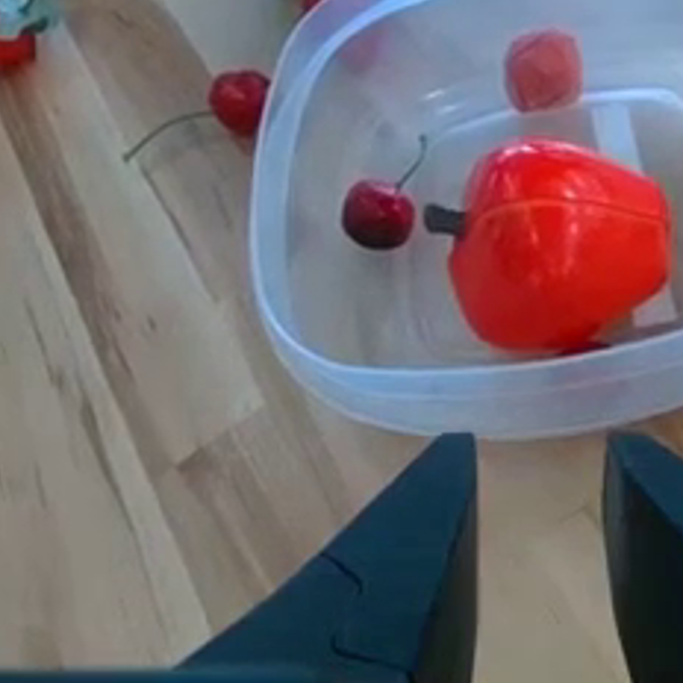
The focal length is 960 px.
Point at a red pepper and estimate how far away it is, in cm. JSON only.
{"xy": [551, 245], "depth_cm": 26.0}
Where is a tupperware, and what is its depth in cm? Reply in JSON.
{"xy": [372, 322], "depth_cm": 31.5}
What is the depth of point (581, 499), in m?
0.266
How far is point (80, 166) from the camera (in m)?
0.390
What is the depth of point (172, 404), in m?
0.317
